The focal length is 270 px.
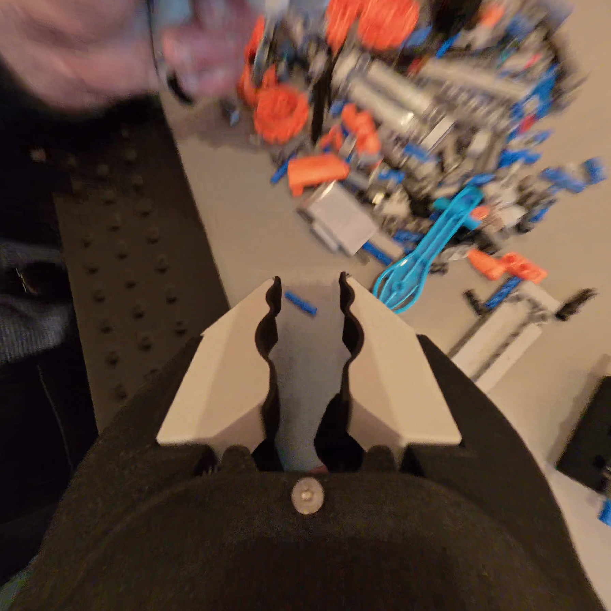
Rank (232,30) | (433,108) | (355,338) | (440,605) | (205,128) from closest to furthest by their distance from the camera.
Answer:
(440,605), (355,338), (232,30), (433,108), (205,128)

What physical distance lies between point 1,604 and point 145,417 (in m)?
0.335

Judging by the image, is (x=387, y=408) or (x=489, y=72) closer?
(x=387, y=408)

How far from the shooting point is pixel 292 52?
0.671ft

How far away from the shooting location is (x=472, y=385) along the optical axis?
7.5cm

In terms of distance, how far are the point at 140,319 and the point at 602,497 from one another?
0.269 meters

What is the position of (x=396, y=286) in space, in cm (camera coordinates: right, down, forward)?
(5.5, -1.1, 16.4)

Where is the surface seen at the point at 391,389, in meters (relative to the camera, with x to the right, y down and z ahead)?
(0.023, 0.023, 0.074)

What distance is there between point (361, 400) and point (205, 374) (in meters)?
0.044

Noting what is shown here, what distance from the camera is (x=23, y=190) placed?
201 millimetres

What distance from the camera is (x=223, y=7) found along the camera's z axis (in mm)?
127

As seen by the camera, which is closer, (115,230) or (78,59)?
(78,59)

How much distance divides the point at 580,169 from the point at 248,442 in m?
0.238

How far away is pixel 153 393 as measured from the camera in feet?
0.240

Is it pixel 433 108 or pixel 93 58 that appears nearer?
pixel 93 58

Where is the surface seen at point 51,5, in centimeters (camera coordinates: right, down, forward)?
(-10.9, -12.9, 12.1)

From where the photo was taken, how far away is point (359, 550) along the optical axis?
0.043 metres

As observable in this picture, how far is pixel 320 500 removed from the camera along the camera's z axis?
0.051 meters

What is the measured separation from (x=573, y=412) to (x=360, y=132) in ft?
0.683

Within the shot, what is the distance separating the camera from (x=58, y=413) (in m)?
0.166

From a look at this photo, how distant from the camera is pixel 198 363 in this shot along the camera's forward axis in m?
0.082

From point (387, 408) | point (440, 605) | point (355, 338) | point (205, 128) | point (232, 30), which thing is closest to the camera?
point (440, 605)

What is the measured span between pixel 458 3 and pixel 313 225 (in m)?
0.180
